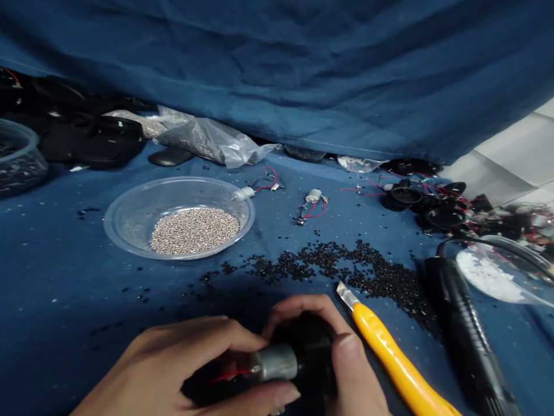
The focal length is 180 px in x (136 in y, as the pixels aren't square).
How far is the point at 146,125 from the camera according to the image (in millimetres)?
374

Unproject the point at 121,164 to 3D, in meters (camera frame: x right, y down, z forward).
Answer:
(-0.251, -0.094, 0.311)

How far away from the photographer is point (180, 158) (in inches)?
13.99

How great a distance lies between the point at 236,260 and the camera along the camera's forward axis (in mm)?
235

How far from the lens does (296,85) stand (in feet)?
1.13

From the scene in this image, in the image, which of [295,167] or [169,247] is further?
[295,167]

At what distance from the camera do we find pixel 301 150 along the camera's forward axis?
1.526 ft

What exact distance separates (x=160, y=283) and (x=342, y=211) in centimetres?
30.6

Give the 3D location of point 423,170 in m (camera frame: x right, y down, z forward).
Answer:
(0.476, -0.160, 0.577)

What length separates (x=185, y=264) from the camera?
21.9 cm

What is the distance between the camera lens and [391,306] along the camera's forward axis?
23.2 centimetres

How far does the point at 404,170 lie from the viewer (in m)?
0.51

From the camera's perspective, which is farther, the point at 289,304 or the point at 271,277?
the point at 271,277

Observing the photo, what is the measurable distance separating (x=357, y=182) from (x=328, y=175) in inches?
2.98

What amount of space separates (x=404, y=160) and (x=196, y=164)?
56.1 cm

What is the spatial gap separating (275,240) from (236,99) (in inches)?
14.04

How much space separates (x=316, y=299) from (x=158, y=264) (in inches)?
7.05

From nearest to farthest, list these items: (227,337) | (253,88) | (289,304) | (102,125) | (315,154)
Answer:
1. (227,337)
2. (289,304)
3. (102,125)
4. (253,88)
5. (315,154)

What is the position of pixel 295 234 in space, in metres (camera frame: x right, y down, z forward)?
(0.030, 0.054, 0.285)

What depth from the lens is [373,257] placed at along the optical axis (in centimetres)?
28.3

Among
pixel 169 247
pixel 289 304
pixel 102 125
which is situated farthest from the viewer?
pixel 102 125

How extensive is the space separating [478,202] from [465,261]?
273mm

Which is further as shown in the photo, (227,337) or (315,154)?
(315,154)
